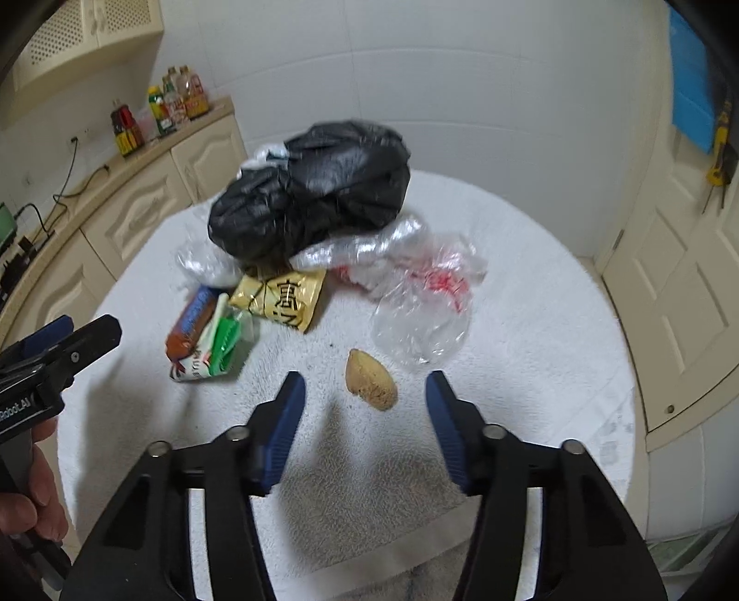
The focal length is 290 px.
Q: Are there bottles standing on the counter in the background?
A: Yes, several bottles.
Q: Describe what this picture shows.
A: A gripper with two dark jaws reaches over a white-covered round table holding a small tan lump, some wrappers, clear plastic and a black plastic bag, in a room with cream cabinets and a white tiled wall.
Q: The big black trash bag seen at <314, 190> and the yellow snack packet seen at <282, 296>: distance? Answer in millimetres. Just the number.
A: 75
Q: How far is the big black trash bag seen at <314, 190> from where the picture was taken? Answer in millimetres. Just the number.
A: 160
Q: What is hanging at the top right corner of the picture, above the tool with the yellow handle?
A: It is a bright blue, flat sheet-like item hanging on the door.
Q: I want to know how far the yellow snack packet seen at <282, 296> is from the camera. Answer in millimetres. Just the number.
A: 191
